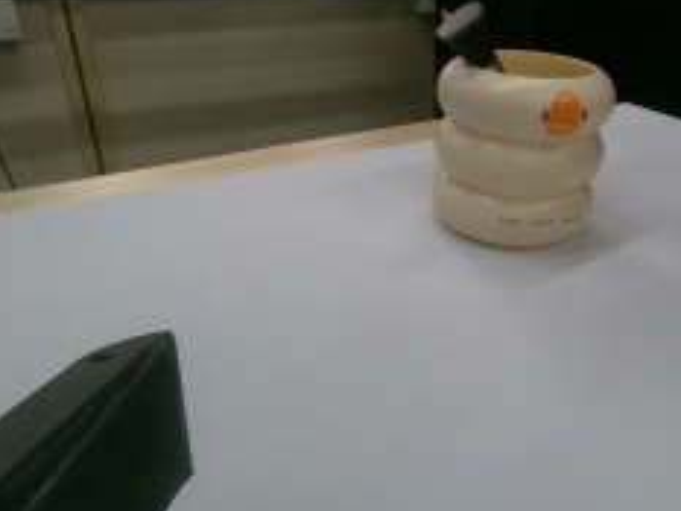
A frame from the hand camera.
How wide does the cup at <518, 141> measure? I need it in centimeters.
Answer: Probably around 9.6 centimeters.
